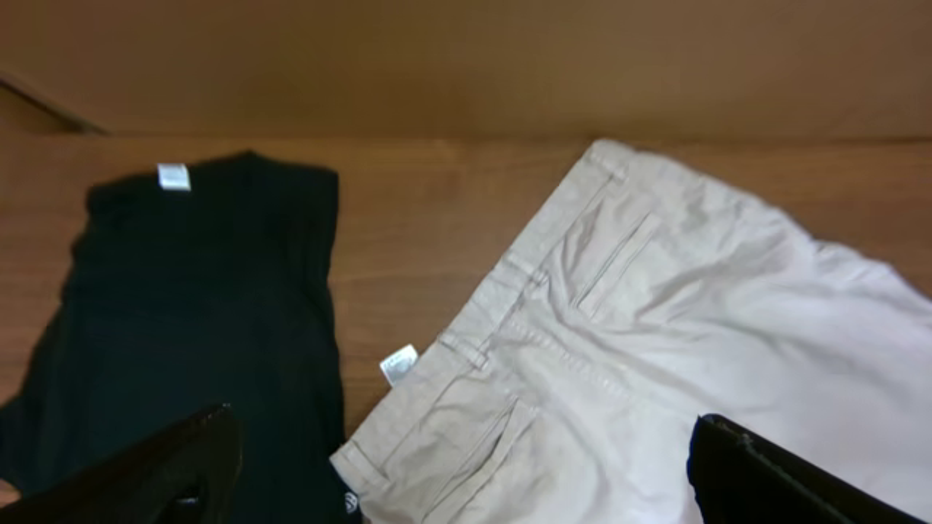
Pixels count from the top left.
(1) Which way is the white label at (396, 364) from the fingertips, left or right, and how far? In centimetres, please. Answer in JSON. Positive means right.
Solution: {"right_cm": -7.1}
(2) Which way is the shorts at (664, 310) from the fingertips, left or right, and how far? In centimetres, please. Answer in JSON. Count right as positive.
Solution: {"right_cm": 20.0}
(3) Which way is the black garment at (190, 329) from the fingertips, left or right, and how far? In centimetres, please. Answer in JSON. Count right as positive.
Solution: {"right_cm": -26.8}
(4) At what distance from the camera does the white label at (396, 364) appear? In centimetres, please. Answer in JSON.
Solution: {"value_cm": 46.8}
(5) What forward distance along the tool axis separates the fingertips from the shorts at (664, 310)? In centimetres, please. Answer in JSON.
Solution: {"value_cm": 34.1}
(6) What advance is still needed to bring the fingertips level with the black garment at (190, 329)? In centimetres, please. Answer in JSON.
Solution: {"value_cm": 30.6}
